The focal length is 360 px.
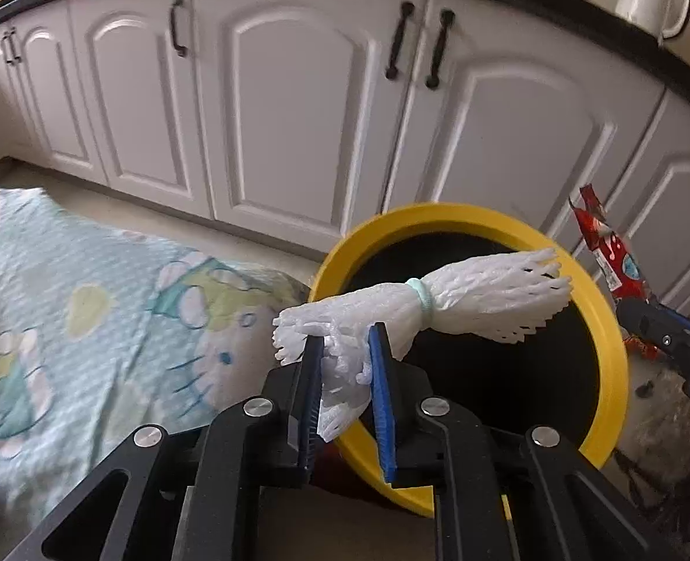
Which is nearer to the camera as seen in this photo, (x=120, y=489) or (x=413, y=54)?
(x=120, y=489)

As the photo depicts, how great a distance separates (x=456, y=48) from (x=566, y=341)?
16.06 inches

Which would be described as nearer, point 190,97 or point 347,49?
point 347,49

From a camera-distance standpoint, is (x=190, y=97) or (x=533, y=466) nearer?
(x=533, y=466)

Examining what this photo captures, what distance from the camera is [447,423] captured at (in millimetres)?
74

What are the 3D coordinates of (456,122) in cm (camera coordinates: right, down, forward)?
(17.6, -24.5, 50.4)

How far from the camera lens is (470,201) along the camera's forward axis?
1.990ft

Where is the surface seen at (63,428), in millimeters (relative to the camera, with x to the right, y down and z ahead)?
(-132, 74, 121)

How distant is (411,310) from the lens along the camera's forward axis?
14.0 centimetres

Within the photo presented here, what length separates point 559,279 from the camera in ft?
0.490

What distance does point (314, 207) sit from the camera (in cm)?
72.9

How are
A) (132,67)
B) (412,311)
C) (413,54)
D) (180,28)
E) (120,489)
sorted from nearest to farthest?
(120,489), (412,311), (413,54), (180,28), (132,67)

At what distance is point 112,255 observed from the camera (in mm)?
190

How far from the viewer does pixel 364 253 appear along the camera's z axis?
0.944 ft

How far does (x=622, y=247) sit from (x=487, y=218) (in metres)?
0.176

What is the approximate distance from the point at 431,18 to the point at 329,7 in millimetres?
151

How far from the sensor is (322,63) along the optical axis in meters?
0.491

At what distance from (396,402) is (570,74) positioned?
1.762 feet

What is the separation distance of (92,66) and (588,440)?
1.059m

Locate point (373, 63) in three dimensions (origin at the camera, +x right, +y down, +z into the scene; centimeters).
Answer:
(4.4, -32.6, 47.0)

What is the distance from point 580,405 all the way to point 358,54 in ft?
1.739

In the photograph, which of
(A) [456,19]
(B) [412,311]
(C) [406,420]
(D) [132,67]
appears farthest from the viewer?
(D) [132,67]

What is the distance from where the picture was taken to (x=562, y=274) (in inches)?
11.81
